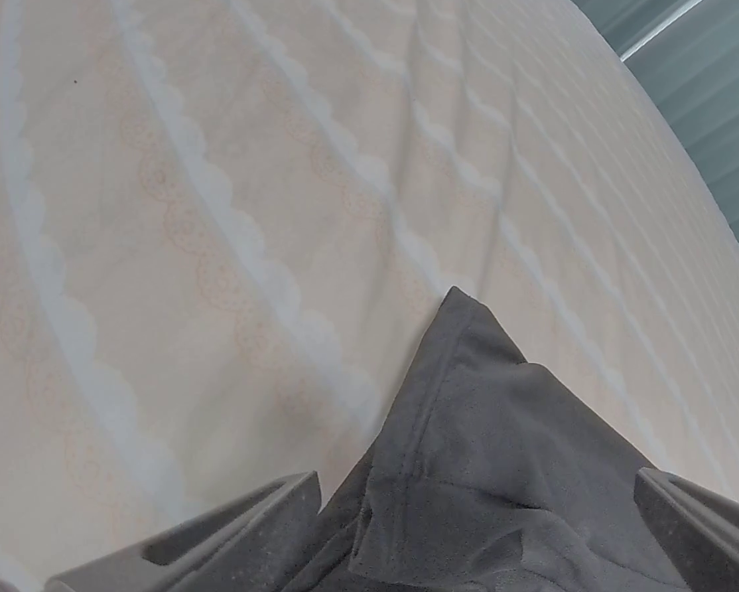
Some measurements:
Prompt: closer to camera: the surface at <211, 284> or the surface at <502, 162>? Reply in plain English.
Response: The surface at <211, 284> is in front.

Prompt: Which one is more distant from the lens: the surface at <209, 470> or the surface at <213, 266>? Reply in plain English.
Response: The surface at <213, 266>.

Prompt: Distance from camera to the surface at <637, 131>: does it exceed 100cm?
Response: no

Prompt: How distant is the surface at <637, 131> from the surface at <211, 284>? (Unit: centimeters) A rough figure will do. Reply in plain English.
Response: It's about 75cm.

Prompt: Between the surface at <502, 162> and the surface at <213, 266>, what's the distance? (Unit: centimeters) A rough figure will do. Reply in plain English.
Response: Roughly 21cm in a straight line.

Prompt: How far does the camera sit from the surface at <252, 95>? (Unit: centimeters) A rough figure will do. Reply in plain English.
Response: The surface at <252, 95> sits about 18cm away.

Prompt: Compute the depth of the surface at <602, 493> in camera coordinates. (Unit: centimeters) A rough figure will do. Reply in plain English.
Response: The depth is 16cm.

